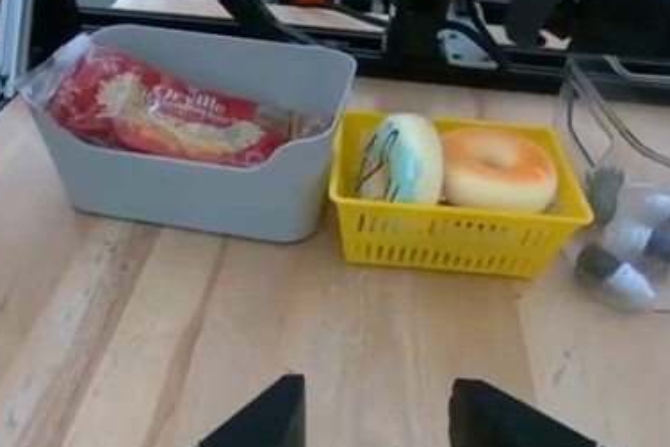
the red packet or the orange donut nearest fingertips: the orange donut
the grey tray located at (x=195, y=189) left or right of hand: left
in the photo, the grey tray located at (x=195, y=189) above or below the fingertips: above
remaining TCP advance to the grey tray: 0.27 m
